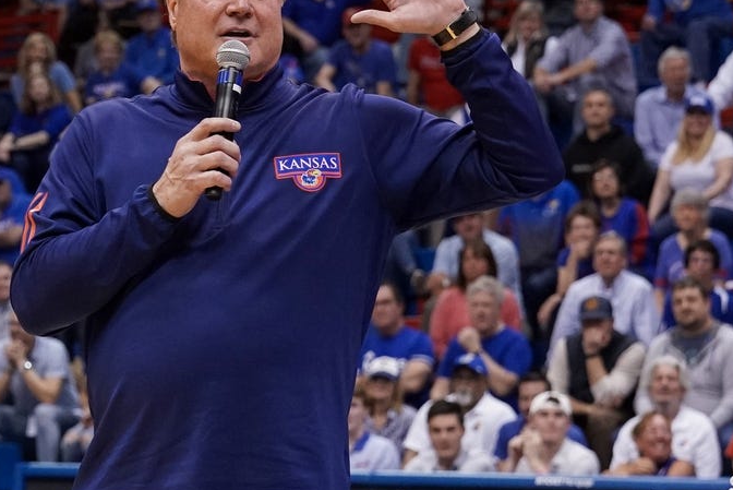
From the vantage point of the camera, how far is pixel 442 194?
11.3ft

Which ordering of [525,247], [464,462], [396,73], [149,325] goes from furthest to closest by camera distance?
1. [396,73]
2. [525,247]
3. [464,462]
4. [149,325]

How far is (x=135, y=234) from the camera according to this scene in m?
3.15

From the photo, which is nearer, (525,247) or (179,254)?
(179,254)

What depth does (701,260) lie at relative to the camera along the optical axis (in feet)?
37.1

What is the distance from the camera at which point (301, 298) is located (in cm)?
323

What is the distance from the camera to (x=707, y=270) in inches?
444

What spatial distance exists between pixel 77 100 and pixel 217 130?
557 inches

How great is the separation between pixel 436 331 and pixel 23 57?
630 cm

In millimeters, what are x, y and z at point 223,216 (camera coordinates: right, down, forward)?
(-263, -52, 3278)

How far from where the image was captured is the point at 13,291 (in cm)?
333

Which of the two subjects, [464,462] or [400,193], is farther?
[464,462]

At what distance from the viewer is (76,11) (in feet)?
63.5

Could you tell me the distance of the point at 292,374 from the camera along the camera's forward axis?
126 inches

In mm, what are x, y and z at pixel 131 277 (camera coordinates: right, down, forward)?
(-428, 60, 3264)

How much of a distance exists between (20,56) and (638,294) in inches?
310

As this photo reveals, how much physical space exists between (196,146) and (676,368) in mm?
7378

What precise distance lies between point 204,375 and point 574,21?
12.8 m

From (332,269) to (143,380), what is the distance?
40 centimetres

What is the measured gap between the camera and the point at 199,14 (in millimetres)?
3418

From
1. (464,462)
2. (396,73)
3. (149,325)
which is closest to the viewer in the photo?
(149,325)

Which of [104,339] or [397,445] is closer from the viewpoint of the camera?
[104,339]

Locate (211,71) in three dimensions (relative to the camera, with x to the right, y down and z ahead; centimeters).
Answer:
(-30, -34, 348)
